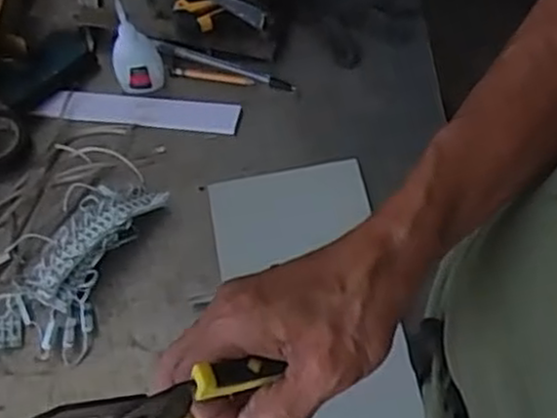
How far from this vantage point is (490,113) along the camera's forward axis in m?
0.366

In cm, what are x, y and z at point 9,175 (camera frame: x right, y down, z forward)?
(-25.4, -3.2, 69.1)

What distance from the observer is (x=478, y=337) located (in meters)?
0.367

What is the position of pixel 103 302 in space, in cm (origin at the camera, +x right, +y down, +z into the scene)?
(-14.8, 7.9, 62.3)

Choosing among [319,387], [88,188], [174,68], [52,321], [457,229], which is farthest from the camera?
[174,68]

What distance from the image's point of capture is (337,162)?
2.202 ft

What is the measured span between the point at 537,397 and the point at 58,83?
548 mm

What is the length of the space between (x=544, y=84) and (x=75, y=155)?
0.450 metres

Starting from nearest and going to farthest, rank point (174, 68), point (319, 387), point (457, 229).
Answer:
point (319, 387) < point (457, 229) < point (174, 68)

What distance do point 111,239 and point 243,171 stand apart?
0.441 ft

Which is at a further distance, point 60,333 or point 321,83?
point 321,83

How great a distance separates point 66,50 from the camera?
75.4 centimetres

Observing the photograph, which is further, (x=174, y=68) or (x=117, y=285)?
(x=174, y=68)

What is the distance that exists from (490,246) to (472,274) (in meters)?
0.019

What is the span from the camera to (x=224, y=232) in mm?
660

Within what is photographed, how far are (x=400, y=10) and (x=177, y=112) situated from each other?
0.257m

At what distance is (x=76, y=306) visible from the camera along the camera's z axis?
0.613 metres

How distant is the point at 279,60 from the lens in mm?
726

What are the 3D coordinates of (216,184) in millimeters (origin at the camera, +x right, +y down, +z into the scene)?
(-57, -23, 671)

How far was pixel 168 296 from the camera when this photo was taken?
61.7 cm

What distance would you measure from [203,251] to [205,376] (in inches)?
12.94

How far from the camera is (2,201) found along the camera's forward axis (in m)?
0.664

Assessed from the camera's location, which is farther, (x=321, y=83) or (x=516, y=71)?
(x=321, y=83)
